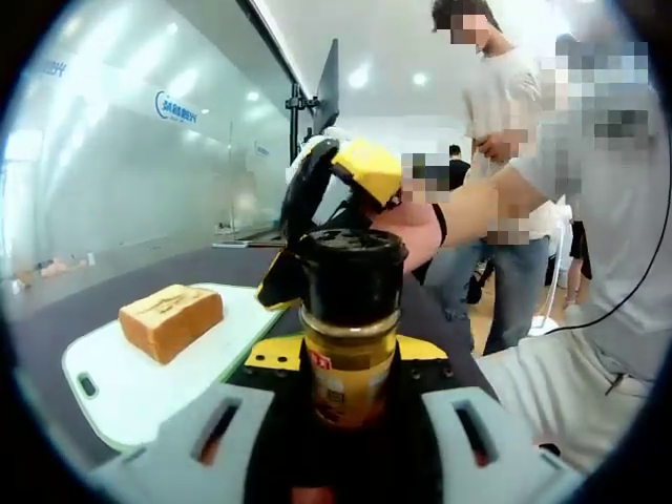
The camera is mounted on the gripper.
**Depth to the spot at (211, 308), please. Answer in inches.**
The depth is 7.9 inches.

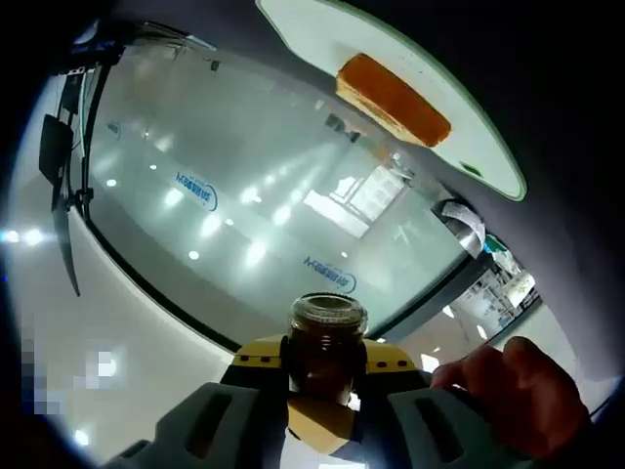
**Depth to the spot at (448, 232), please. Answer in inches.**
The depth is 27.1 inches.

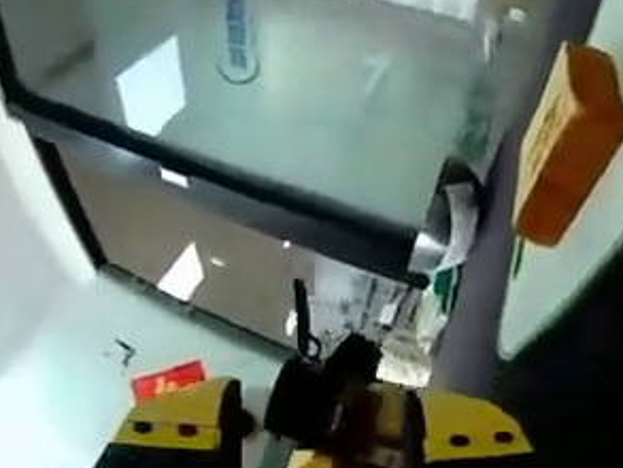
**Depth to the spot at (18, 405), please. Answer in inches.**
The depth is 43.3 inches.

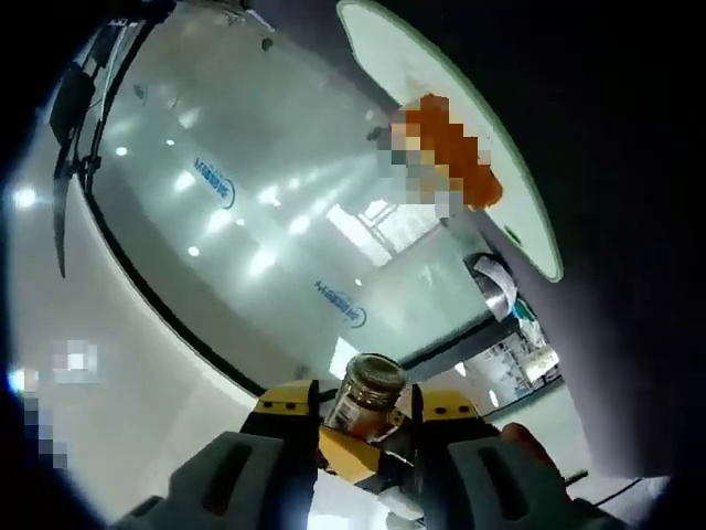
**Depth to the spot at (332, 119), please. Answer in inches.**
The depth is 21.2 inches.

